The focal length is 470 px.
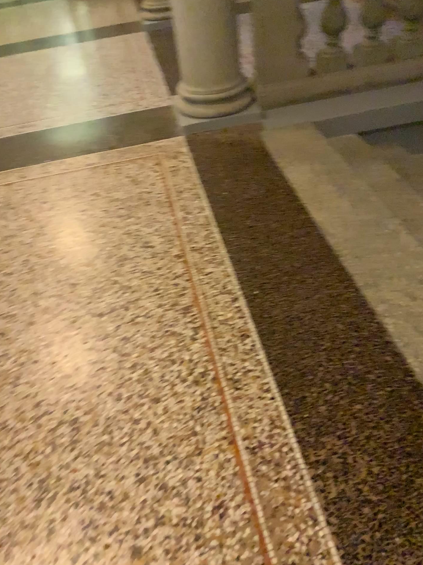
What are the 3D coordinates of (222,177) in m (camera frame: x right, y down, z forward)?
(0.06, -0.60, 2.68)

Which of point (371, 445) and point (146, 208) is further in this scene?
point (146, 208)

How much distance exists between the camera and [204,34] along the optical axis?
9.24 ft

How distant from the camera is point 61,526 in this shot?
4.43ft

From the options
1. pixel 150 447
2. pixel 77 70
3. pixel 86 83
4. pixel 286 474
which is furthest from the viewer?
pixel 77 70

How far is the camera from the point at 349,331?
5.74 feet

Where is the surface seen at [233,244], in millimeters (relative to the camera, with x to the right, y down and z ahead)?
(102, -178, 2215)

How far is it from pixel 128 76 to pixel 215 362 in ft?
11.2

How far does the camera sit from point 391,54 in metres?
3.25

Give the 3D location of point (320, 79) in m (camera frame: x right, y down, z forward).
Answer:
(0.75, -1.40, 3.24)

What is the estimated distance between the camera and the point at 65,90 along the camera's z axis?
415cm

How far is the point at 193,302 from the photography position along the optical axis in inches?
77.1

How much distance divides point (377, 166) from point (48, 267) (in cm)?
199

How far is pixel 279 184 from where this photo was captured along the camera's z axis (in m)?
2.57

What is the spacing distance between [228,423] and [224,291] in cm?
61

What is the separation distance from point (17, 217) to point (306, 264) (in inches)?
64.2

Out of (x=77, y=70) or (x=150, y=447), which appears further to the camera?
(x=77, y=70)

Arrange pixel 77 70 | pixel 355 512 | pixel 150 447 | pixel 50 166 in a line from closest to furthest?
pixel 355 512 < pixel 150 447 < pixel 50 166 < pixel 77 70

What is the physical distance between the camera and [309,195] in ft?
8.05

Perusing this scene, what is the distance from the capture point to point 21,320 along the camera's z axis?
1.99 m

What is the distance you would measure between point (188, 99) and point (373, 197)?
1.41 m

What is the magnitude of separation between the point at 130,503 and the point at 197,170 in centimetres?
191

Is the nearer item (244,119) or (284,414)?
(284,414)
